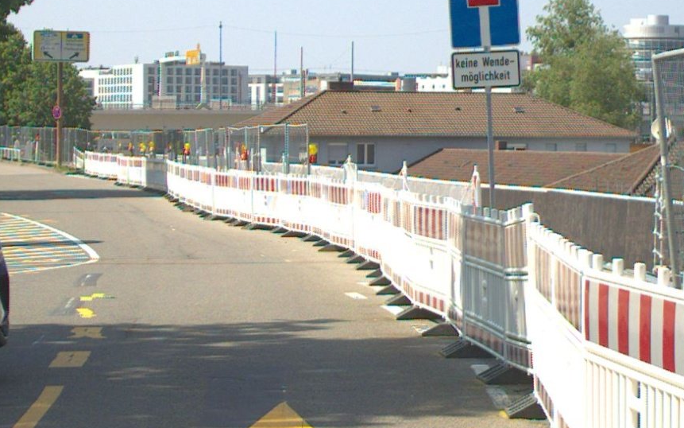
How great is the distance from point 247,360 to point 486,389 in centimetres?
311

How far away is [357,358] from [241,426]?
15.2ft

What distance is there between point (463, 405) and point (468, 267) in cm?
604

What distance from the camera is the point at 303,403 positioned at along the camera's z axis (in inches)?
653

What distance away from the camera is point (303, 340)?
21678 mm

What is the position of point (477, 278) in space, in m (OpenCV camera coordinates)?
(1.07, 0.50, 21.43)

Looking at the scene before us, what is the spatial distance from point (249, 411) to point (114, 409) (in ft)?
2.74

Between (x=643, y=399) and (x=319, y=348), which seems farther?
(x=319, y=348)

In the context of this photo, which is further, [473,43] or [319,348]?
[473,43]

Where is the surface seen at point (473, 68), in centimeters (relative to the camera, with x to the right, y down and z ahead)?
(111, -121, 2292)

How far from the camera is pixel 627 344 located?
10.7 metres

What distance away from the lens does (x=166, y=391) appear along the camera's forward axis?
690 inches

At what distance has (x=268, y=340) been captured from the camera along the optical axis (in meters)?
21.7

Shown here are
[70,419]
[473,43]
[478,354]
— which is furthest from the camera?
[473,43]

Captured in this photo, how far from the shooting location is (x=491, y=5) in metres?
23.2

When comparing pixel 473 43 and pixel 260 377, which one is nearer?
pixel 260 377

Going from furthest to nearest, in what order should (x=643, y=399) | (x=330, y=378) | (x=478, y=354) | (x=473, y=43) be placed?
(x=473, y=43), (x=478, y=354), (x=330, y=378), (x=643, y=399)

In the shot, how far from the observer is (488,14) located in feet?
76.3

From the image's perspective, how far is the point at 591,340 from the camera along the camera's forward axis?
41.6ft

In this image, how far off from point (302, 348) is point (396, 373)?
2.33 m

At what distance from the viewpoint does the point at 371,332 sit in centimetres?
2259

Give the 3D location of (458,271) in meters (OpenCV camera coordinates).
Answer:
(0.99, 0.48, 22.98)

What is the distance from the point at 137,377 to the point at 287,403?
6.67 ft
